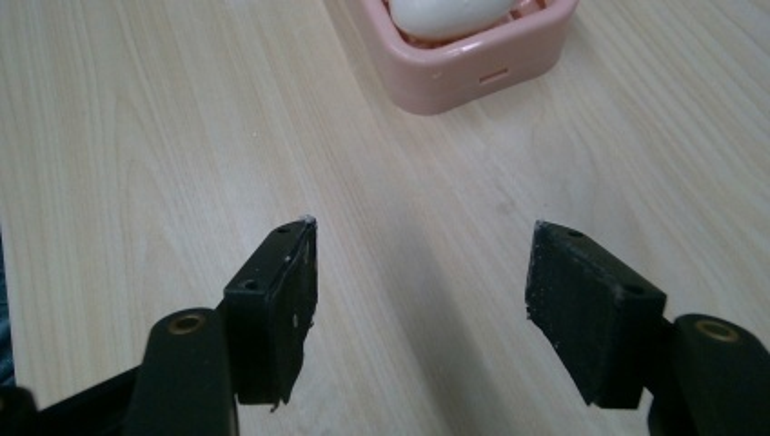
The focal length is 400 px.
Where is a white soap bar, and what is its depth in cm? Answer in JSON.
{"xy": [436, 20], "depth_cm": 15.2}
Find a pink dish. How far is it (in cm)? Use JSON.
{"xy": [436, 77], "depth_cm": 15.8}
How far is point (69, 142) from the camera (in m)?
0.196
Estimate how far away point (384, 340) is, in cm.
15.3
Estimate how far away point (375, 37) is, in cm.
16.9
